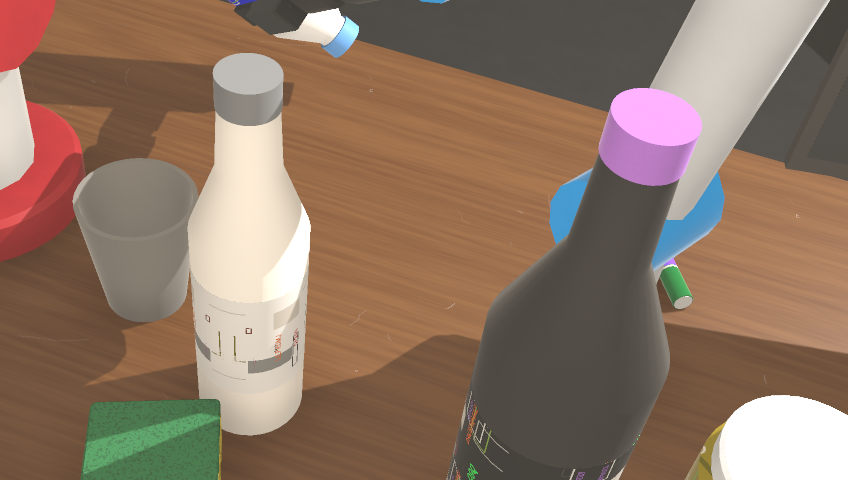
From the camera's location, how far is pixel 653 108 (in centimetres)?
33.1

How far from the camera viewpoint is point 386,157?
2.496ft

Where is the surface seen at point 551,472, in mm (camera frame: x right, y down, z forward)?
(52, 95, 410)

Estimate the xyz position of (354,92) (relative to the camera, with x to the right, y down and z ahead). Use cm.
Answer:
(-5.6, -11.9, 81.2)

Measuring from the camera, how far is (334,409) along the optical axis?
59.5cm

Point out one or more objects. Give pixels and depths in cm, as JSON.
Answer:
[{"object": "battery", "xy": [675, 285], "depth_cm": 68.2}, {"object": "cup", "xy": [138, 210], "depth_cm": 62.6}]

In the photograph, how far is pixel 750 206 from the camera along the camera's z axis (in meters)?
0.77

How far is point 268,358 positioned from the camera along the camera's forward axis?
1.740 feet

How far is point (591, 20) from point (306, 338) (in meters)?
1.72

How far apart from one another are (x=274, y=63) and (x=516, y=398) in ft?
0.59

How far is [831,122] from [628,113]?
1.028 feet

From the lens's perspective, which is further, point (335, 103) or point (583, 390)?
point (335, 103)

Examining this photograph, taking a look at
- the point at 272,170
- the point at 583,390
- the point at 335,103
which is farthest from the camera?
the point at 335,103

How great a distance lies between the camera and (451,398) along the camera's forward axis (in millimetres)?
611

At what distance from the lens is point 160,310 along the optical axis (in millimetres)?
619

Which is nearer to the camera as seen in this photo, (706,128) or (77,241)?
(706,128)

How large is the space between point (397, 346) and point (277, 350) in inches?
4.76

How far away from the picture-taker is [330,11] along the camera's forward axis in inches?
29.36
